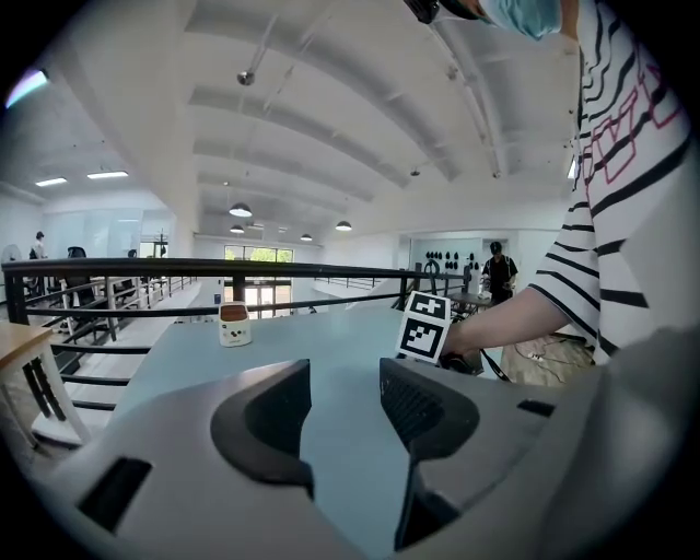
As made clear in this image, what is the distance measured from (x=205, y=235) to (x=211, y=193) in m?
1.445

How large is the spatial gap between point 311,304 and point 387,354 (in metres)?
0.604

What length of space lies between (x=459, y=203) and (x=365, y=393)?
480.1 cm

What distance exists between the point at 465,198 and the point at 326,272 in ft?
14.482

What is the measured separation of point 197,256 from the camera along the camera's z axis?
4.279 m

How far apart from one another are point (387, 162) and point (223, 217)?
541.6 centimetres

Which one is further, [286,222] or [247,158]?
[286,222]

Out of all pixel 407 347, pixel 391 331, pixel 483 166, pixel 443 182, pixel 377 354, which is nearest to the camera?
pixel 407 347

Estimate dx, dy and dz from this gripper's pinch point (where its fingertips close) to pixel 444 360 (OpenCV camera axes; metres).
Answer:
(0.149, 0.081, 0.127)

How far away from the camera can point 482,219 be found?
322.4 cm

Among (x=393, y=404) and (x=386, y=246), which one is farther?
(x=386, y=246)

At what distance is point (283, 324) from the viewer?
659 mm

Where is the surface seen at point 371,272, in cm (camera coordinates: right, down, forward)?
(16.0, -5.2, 123.2)

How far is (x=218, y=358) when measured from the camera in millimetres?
352

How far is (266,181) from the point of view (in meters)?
4.018

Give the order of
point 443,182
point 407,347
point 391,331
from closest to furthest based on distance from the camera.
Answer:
point 407,347
point 391,331
point 443,182

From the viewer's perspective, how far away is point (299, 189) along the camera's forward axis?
4.732m

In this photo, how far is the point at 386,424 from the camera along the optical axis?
227 mm

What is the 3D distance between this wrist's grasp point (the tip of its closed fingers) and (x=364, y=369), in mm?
344

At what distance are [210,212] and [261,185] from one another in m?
2.171

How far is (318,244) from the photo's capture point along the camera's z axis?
6.836 meters

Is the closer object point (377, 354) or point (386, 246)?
point (377, 354)

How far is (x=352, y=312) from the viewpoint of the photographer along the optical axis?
92.7 centimetres

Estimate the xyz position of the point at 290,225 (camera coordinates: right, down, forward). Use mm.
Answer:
(-2294, -2080, 5988)

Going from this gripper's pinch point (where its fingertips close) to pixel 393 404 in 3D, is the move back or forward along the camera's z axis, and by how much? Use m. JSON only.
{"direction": "back", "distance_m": 0.030}

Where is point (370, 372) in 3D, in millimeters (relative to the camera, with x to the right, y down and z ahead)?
(51, 237, 387)

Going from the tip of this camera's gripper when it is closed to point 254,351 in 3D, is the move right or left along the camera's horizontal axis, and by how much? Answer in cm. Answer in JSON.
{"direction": "left", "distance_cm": 28.8}
